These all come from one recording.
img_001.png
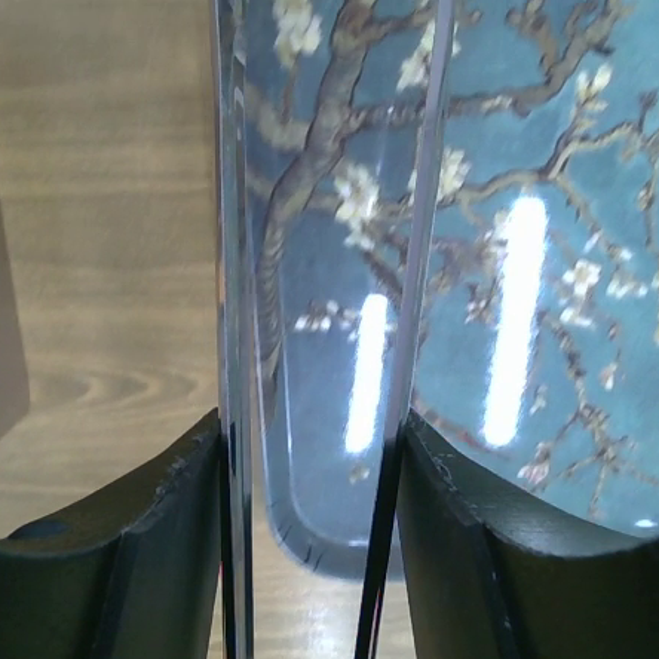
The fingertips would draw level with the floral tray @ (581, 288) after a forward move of 10.0 centimeters.
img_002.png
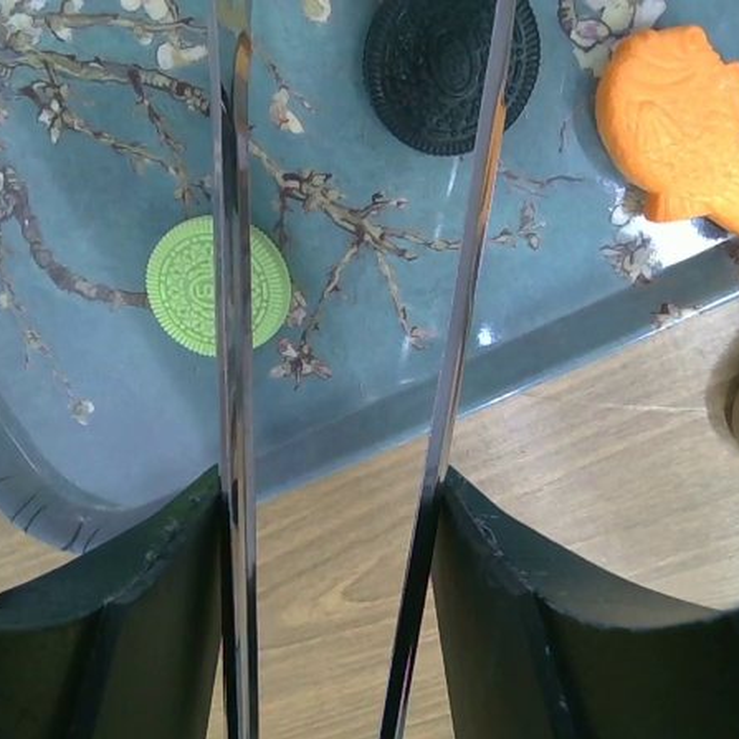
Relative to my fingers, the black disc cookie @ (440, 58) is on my right.
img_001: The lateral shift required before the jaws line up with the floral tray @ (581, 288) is 11.7 centimeters to the right.
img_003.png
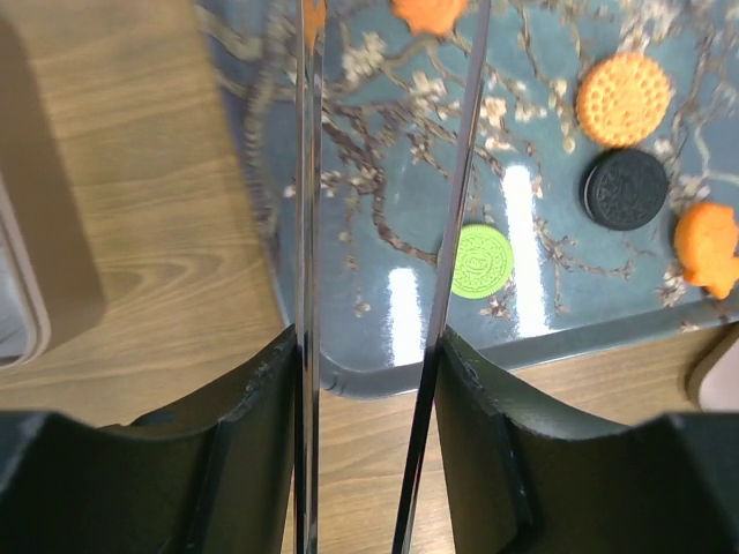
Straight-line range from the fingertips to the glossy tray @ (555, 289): 17.1 centimeters.
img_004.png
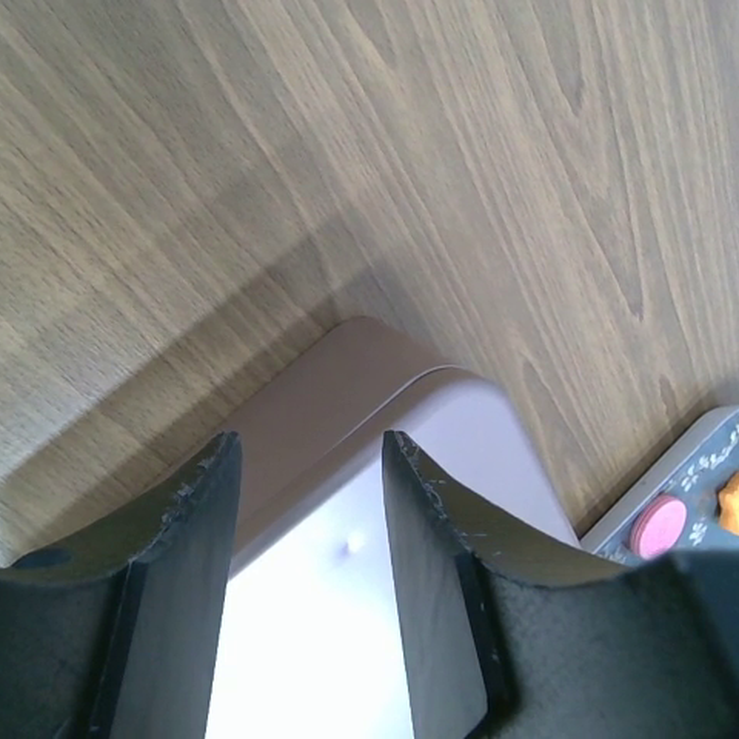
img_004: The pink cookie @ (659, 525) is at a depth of 38.4 centimeters.
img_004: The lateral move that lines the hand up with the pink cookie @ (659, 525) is 22.3 centimeters to the right.
